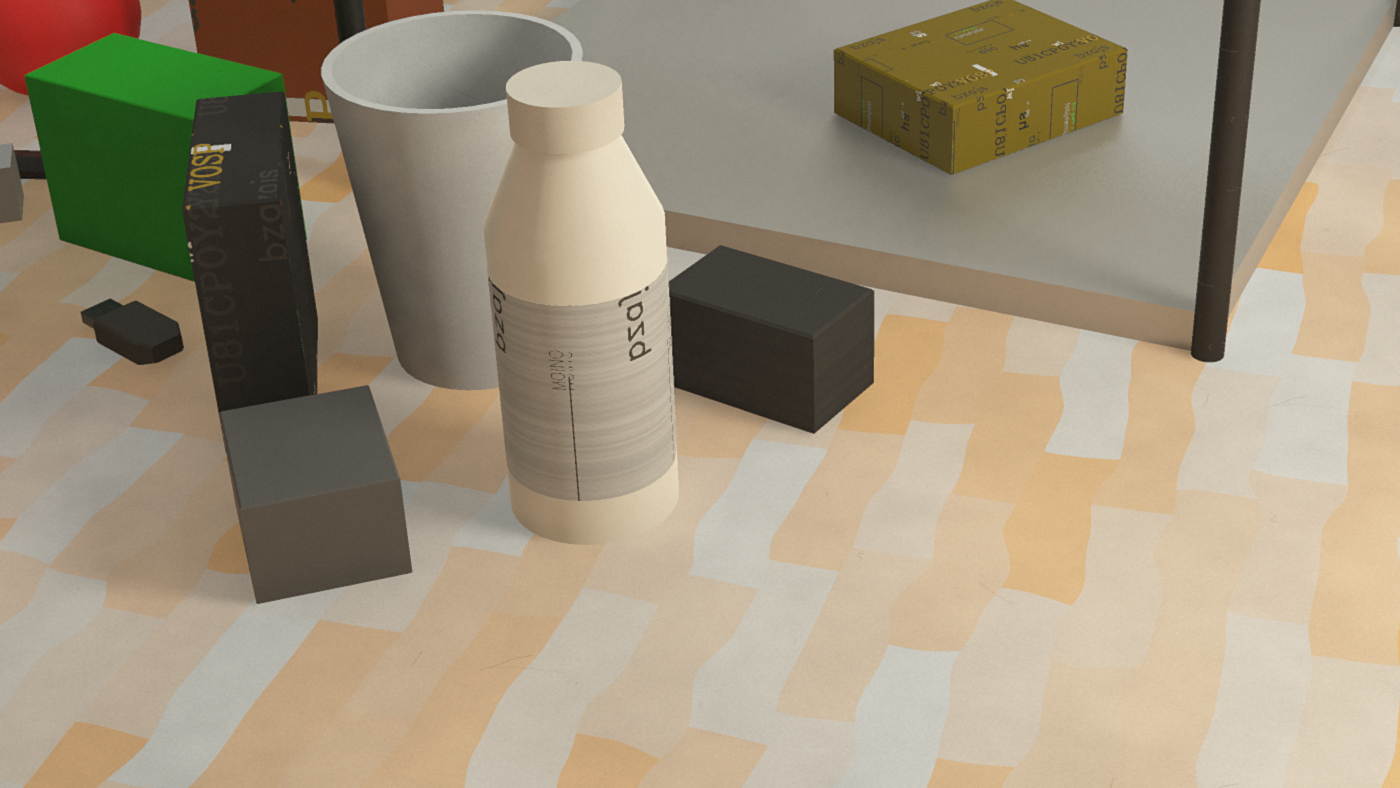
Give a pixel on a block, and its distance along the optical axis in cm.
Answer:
(771, 337), 64.6 cm

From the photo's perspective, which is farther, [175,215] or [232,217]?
[175,215]

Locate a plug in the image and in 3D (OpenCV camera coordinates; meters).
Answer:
(134,331), at (-0.183, -0.020, 0.705)

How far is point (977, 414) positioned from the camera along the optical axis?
0.662 meters

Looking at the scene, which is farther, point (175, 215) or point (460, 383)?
point (175, 215)

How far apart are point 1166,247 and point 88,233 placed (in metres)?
0.374

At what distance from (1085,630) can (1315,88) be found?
334mm

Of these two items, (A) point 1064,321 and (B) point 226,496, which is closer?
(B) point 226,496

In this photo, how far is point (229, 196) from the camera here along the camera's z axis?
0.619m

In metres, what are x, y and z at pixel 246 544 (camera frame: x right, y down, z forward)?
(-0.121, 0.040, 0.582)

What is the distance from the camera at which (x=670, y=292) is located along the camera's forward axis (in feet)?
2.176

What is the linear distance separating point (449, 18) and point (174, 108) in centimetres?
10.3

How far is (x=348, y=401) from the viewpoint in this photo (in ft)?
2.034

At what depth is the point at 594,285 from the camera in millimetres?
568

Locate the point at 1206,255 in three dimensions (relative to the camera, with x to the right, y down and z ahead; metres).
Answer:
(0.154, -0.042, 0.665)

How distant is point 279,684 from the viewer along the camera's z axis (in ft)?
1.848

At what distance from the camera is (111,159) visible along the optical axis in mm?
745

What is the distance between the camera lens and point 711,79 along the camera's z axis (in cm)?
84.9

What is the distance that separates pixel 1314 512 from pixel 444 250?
0.864ft
